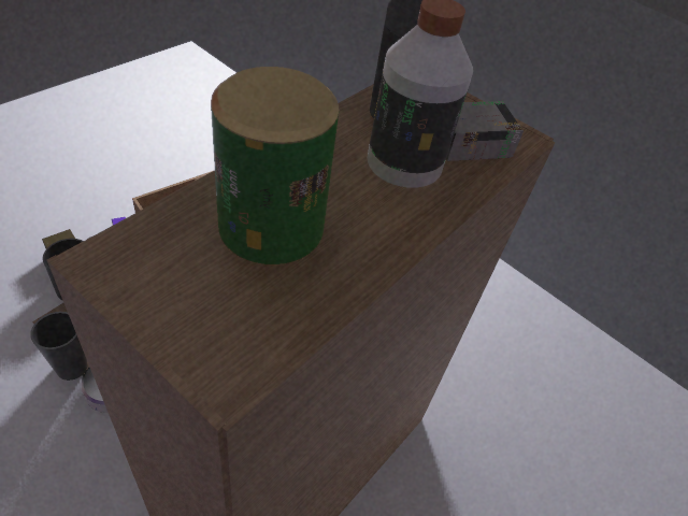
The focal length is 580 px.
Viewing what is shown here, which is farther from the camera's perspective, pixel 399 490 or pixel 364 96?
pixel 399 490

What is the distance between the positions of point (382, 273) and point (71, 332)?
0.692 m

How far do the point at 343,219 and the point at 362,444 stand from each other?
0.329 metres

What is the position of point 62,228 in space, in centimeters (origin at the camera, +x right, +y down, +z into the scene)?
(-55.1, -5.8, 113.1)

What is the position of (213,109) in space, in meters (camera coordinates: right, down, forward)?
(-0.073, -0.083, 0.323)

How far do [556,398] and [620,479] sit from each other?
0.156m

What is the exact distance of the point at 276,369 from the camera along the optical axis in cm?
34.0

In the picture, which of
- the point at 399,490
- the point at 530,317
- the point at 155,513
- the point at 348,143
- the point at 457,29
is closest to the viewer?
the point at 457,29

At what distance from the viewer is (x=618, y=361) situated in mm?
1075

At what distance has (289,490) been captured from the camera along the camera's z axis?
50.5cm

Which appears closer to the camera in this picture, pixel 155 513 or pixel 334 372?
pixel 334 372

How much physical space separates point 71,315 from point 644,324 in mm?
2296

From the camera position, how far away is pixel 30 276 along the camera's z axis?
1.046 metres

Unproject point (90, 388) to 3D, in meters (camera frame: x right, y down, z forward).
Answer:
(-0.386, 0.199, 0.879)

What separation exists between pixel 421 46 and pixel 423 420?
0.696m

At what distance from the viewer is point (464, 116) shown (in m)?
0.487

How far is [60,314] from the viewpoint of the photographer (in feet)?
2.887

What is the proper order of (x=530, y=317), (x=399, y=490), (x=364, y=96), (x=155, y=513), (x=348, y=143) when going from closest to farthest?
(x=348, y=143)
(x=364, y=96)
(x=155, y=513)
(x=399, y=490)
(x=530, y=317)

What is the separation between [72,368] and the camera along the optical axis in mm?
896

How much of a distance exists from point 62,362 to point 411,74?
0.729 metres

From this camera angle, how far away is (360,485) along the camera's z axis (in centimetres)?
82.9

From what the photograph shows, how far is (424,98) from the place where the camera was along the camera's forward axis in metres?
0.402
